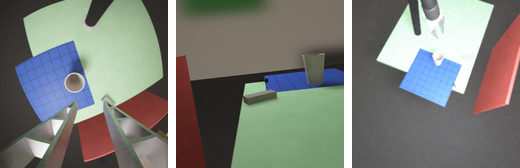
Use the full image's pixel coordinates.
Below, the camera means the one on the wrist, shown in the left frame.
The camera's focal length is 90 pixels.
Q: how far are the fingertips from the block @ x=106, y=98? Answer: 359 mm
